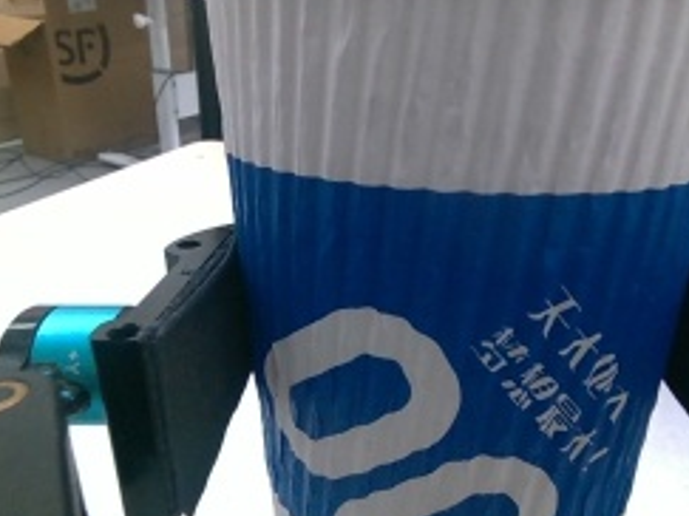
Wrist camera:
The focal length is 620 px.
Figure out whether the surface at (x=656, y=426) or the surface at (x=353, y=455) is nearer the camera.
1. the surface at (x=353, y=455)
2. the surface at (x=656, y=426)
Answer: 1.
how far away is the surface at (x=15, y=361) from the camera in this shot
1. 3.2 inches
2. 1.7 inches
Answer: 1.
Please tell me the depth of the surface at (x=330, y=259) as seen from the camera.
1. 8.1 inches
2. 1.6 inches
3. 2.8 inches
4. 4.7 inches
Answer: 3.
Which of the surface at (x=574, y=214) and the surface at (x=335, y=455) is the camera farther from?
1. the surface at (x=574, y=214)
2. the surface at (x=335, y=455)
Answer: 2.
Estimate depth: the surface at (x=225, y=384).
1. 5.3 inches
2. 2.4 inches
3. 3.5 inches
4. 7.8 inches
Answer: 3.
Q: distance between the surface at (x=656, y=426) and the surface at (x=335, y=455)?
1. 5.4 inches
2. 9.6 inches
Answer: 2.
